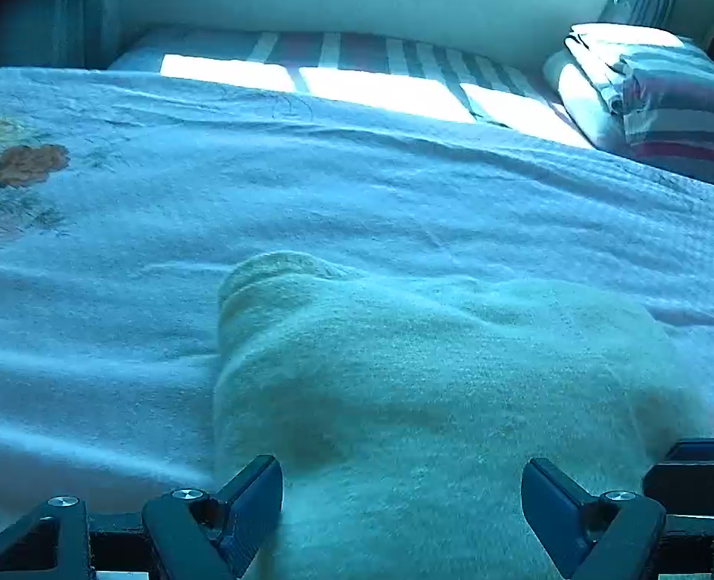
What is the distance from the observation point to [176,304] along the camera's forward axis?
10.68 inches

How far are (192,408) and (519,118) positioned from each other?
1.331 meters

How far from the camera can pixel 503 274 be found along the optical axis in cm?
32.4

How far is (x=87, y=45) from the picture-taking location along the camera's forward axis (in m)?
1.501

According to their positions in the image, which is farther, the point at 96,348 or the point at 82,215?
the point at 82,215

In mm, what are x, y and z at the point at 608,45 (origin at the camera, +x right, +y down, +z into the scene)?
(696, -714, 1381)

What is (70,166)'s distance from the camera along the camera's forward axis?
1.173 ft

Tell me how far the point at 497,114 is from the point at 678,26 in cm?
94.8

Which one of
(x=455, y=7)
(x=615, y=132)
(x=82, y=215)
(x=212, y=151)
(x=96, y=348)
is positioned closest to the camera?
(x=96, y=348)

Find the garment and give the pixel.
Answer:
[427, 408]

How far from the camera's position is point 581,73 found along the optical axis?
1463 millimetres

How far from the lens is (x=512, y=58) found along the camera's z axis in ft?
5.841

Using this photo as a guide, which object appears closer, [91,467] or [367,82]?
[91,467]

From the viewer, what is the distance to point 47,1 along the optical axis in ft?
4.729

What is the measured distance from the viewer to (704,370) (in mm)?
285

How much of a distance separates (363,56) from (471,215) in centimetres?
137.9

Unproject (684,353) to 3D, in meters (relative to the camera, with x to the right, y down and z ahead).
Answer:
(0.196, 0.035, 0.295)

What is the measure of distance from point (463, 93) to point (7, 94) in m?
1.225
